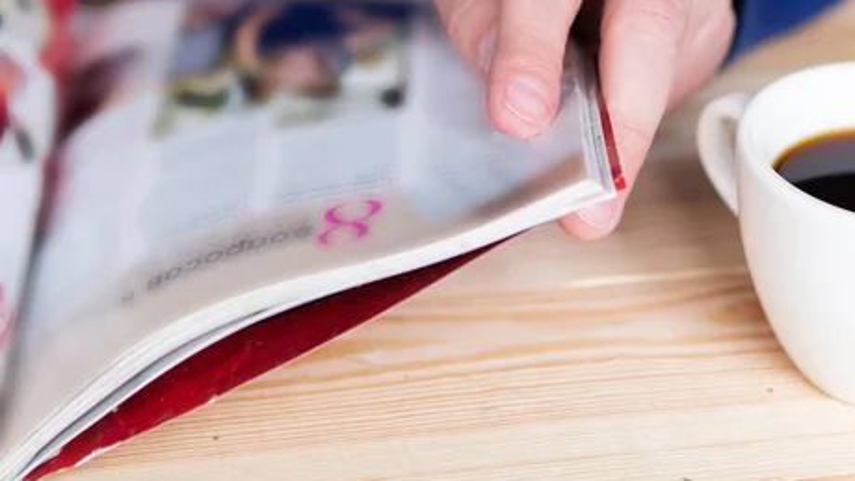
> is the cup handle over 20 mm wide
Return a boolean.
False
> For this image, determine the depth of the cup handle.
Roughly 477 mm.
